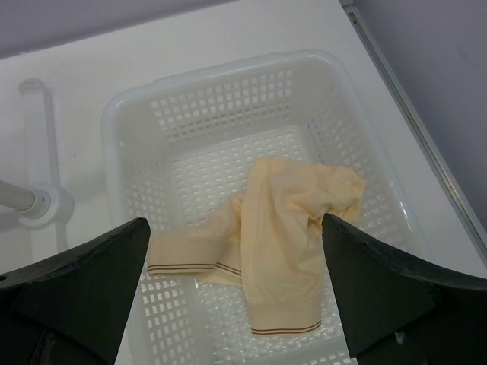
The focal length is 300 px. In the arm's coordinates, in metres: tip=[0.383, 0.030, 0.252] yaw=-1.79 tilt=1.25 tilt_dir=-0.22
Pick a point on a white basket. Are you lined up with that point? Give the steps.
White basket: pixel (185, 136)
Going straight down, the gripper lands at: (243, 267)
Gap right in the image ≈ -0.071 m
Gap up in the image ≈ 0.158 m
Image right, in the arm's axes = (cos(yaw), sin(yaw)) = (cos(-1.79), sin(-1.79)) = (-0.217, -0.976)
Image up, in the arm's axes = (-sin(yaw), cos(yaw)) = (0.976, -0.217)
Move = gap right · image right + gap up · image up = -0.071 · (-0.217, -0.976) + 0.158 · (0.976, -0.217) = (0.170, 0.035) m
Target = tip + move = (0.383, 0.030) + (0.170, 0.035) = (0.553, 0.065) m
Length of the move = √(0.170² + 0.035²) = 0.174 m
Lined up (within 0.02 m)? 0.174 ≥ 0.02, so no
